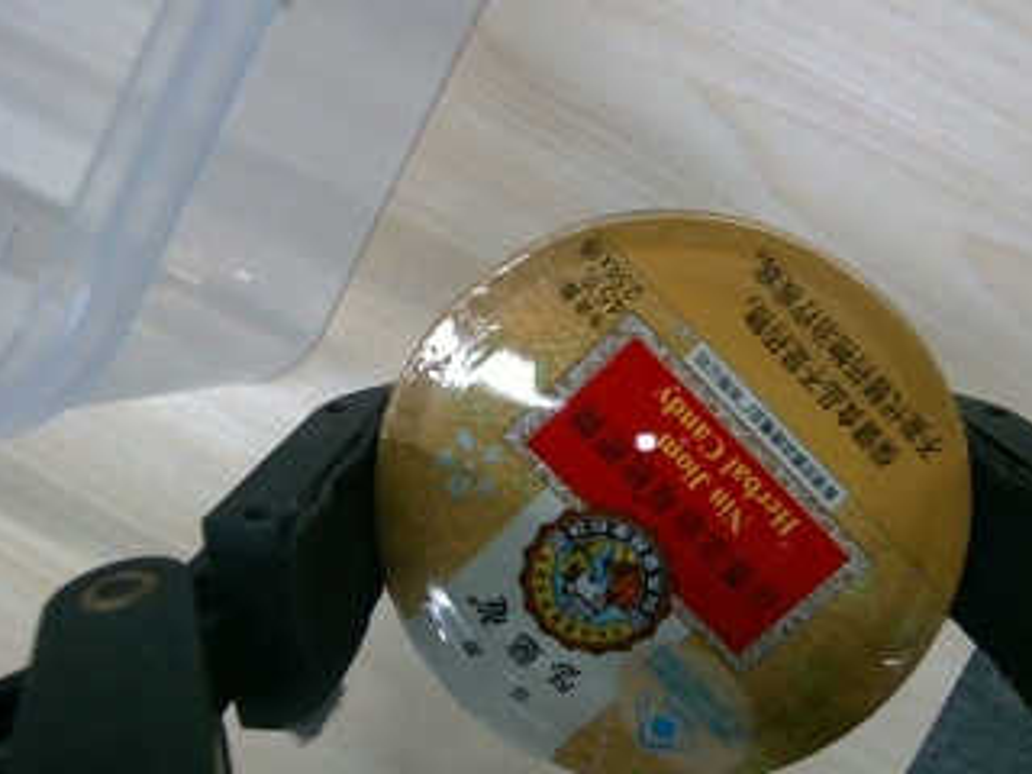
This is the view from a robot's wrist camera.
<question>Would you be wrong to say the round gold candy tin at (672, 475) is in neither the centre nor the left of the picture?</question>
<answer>no</answer>
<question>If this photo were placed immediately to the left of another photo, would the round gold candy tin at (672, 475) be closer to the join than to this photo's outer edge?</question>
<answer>yes</answer>
